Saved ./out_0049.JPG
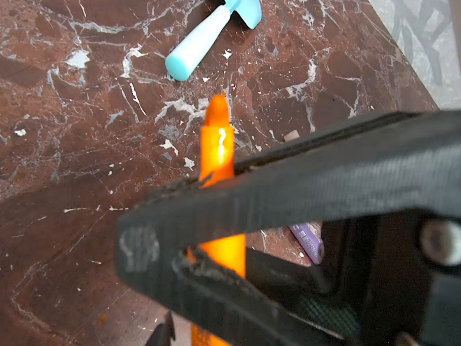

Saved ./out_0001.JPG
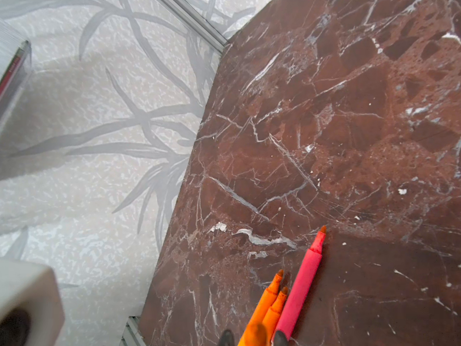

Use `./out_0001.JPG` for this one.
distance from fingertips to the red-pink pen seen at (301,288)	15.0 centimeters
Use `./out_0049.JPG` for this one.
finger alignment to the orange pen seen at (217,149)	0.1 centimeters to the right / 6.2 centimeters up
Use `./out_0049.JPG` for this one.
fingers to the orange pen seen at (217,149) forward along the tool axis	0.7 centimeters
